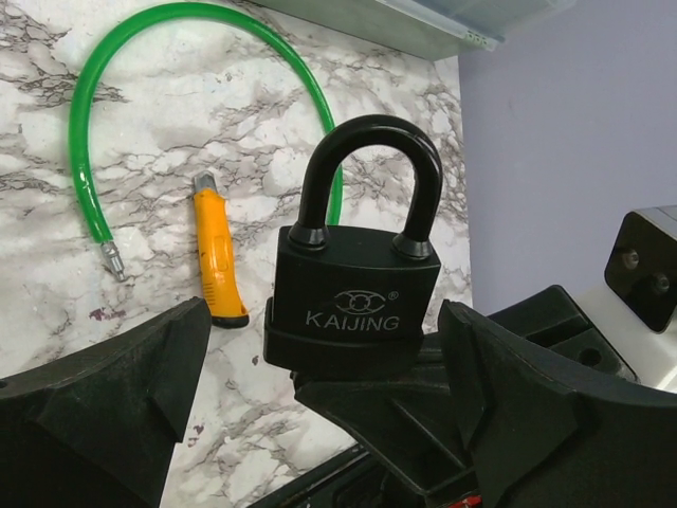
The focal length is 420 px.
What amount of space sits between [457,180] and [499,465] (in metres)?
0.656

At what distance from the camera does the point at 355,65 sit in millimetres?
528

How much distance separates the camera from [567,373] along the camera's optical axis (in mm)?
83

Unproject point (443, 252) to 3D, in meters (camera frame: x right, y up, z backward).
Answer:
(0.164, 0.011, -0.669)

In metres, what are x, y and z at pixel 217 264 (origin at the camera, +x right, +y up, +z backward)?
(-0.109, -0.004, -0.362)

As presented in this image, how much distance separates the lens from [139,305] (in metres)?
0.334

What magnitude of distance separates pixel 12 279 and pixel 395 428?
27.2 centimetres

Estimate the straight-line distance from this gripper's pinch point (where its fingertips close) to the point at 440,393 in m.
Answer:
0.056

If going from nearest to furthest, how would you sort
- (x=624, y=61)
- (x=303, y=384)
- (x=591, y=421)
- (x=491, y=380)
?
(x=591, y=421) < (x=491, y=380) < (x=303, y=384) < (x=624, y=61)

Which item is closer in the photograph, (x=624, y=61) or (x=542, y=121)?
(x=624, y=61)

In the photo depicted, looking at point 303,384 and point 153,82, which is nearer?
point 303,384

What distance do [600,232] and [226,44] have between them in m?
0.566

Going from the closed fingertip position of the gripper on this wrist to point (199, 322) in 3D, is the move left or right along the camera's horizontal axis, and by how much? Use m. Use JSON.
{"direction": "left", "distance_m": 0.041}

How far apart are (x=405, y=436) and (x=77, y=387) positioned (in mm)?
135

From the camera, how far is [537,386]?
0.077m

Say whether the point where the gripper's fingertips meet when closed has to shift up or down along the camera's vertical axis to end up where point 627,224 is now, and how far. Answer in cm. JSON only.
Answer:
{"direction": "up", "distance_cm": 3.4}

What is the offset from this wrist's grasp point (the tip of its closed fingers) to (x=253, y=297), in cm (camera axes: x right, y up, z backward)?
(-8.1, -2.0, -26.3)

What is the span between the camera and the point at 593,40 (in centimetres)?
59.8

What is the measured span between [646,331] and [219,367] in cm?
32.9

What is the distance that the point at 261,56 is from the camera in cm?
42.4

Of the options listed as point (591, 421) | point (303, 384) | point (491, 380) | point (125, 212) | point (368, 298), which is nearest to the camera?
point (591, 421)

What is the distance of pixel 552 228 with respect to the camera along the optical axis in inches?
25.92

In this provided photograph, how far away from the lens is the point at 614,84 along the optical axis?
585mm

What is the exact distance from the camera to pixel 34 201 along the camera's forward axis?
11.25 inches

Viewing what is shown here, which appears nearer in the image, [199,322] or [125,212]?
[199,322]

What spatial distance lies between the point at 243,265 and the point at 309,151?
6.04 inches

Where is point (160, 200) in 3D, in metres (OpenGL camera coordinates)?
(-0.154, 0.049, -0.349)
